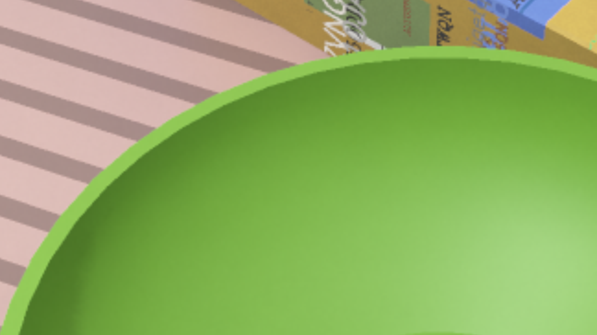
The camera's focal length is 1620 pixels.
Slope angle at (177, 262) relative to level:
52°
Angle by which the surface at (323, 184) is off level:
52°
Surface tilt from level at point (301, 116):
76°
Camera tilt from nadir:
42°
